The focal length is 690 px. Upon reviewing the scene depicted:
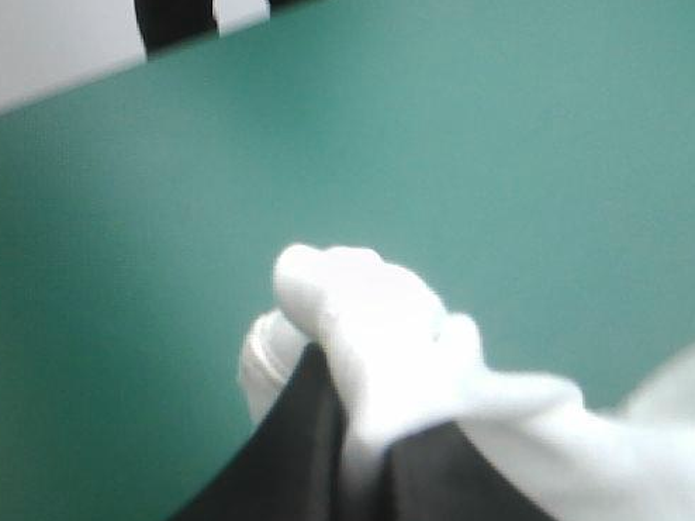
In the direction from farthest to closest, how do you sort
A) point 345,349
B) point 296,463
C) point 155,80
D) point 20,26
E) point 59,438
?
point 20,26 > point 155,80 > point 59,438 > point 345,349 > point 296,463

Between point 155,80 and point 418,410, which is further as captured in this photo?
point 155,80

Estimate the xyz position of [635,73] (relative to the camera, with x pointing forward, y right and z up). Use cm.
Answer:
(63.1, 26.5, 17.2)

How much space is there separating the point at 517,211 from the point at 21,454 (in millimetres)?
402

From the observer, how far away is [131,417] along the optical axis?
49.3 cm

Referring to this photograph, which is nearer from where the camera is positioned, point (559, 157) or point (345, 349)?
point (345, 349)

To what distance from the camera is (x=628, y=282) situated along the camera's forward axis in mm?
535

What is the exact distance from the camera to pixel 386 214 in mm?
567

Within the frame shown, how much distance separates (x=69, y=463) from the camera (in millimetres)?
479

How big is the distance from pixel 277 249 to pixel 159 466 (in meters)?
0.18

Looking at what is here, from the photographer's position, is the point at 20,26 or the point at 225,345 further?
the point at 20,26

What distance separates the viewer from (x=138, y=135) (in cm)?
60.9

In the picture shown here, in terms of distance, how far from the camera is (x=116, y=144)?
0.60m

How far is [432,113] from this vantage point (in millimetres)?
615

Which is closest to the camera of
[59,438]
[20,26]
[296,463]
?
[296,463]

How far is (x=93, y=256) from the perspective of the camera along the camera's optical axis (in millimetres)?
554

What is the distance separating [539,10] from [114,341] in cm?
49.5

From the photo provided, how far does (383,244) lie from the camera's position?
55.3 cm

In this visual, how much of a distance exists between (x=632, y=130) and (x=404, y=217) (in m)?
0.22

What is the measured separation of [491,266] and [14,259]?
1.223ft

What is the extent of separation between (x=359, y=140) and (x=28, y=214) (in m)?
0.28

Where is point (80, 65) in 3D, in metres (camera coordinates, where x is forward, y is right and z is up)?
(1.665, -0.642, 0.471)

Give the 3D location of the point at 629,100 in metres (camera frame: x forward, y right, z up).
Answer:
(0.617, 0.253, 0.144)
